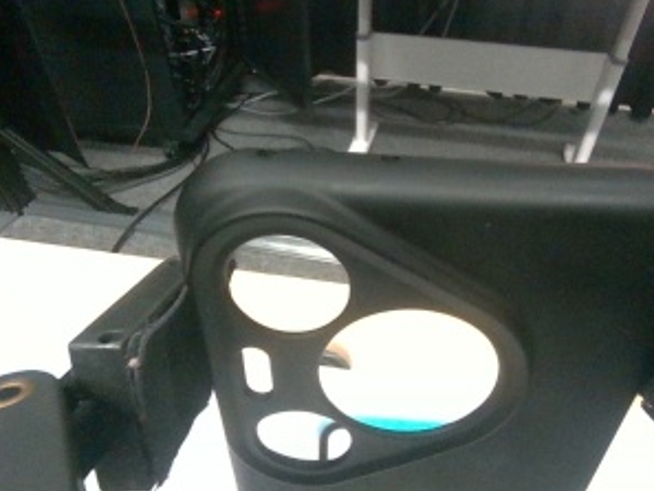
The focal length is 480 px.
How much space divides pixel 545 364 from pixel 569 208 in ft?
0.089

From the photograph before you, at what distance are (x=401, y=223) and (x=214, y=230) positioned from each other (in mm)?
27

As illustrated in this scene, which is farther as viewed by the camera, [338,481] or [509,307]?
[338,481]

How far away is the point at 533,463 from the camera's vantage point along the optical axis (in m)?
0.085

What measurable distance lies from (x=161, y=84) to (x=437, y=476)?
1557mm

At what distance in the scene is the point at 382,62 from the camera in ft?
5.022

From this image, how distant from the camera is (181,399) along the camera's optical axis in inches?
3.14

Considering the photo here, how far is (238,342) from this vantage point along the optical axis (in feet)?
0.264

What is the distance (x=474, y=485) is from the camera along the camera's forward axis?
8.9 cm

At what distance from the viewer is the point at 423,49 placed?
1.462 m

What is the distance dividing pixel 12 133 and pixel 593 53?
5.471 feet

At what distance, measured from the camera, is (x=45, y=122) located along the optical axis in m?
1.374

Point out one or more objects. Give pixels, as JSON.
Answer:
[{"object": "black phone case", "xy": [454, 337]}]

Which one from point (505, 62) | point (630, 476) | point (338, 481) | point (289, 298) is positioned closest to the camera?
point (338, 481)

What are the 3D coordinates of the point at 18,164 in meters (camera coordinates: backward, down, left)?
(-1.487, -0.240, 0.902)

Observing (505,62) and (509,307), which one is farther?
(505,62)

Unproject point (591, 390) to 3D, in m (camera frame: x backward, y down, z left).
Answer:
(-0.076, 0.024, -0.044)

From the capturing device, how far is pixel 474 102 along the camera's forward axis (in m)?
1.961
